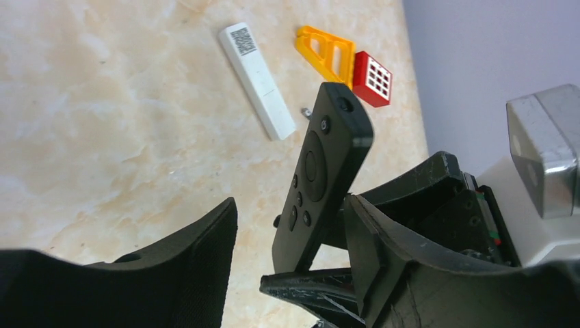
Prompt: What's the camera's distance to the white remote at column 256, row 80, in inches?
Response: About 14.3 inches

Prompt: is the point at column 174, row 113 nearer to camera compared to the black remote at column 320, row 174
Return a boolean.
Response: False

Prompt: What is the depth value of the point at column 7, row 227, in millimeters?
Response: About 223 millimeters

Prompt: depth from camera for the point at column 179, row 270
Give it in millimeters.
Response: About 68 millimeters

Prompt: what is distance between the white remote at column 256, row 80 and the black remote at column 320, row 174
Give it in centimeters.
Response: About 26.5 centimeters

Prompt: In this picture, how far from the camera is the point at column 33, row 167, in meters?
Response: About 0.234 meters

